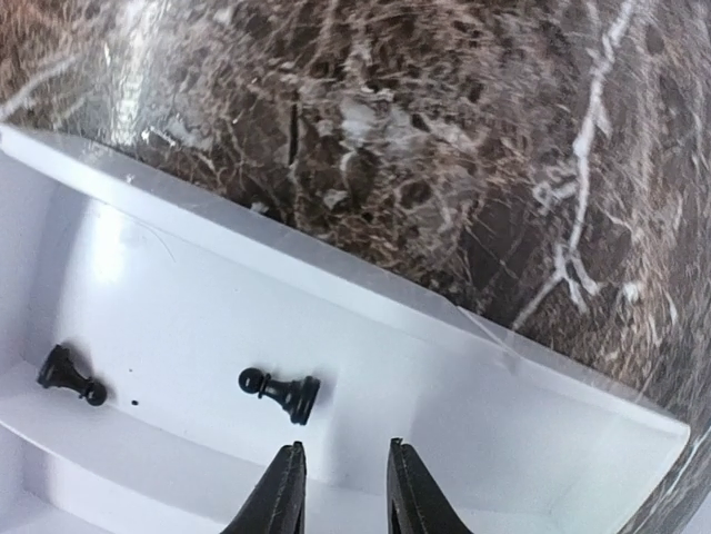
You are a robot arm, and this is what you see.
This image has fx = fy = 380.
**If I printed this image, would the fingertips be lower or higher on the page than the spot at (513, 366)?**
lower

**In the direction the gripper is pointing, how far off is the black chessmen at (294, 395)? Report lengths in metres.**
0.021 metres

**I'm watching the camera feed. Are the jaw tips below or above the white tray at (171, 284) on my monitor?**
below

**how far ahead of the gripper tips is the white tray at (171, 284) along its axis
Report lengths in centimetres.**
2.9 centimetres

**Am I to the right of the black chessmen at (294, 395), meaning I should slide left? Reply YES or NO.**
YES

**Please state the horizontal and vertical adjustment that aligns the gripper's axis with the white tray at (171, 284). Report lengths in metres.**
0.051 metres to the left / 0.038 metres up

